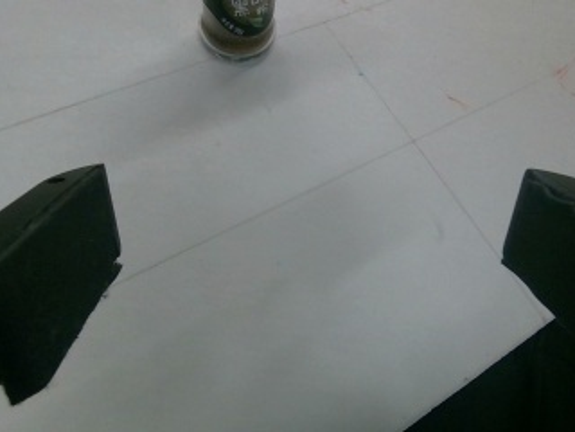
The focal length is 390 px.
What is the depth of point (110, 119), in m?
0.189
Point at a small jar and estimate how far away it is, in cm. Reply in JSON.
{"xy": [236, 20], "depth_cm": 19.1}
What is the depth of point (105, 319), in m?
0.155
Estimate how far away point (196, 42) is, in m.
0.215
